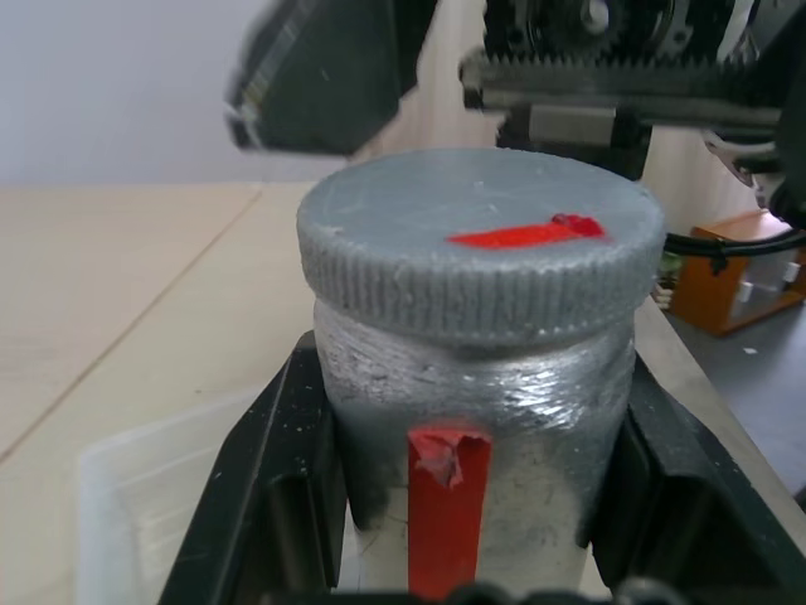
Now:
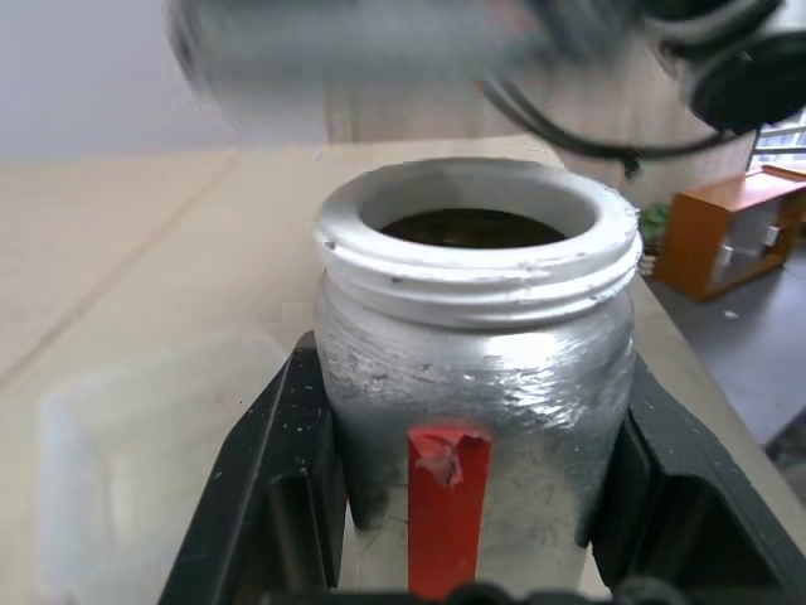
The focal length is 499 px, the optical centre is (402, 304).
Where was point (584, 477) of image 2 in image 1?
on the gripper
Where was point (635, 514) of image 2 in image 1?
on the gripper
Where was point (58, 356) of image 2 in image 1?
[88, 401]
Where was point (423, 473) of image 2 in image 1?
on the gripper
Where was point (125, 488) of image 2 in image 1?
[155, 548]
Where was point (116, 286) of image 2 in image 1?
[144, 328]
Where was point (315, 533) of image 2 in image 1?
on the gripper
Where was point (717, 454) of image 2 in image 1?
on the gripper
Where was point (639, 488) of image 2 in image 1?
on the gripper
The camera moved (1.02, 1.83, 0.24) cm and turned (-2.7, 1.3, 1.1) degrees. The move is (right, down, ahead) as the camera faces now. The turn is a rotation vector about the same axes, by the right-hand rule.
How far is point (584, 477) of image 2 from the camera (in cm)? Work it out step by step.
Same point in image 1: it moves with the camera, so can't triangulate
Estimated depth ≈ 6.4 cm
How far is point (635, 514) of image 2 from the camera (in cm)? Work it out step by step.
Same point in image 1: it moves with the camera, so can't triangulate
Estimated depth ≈ 6.3 cm
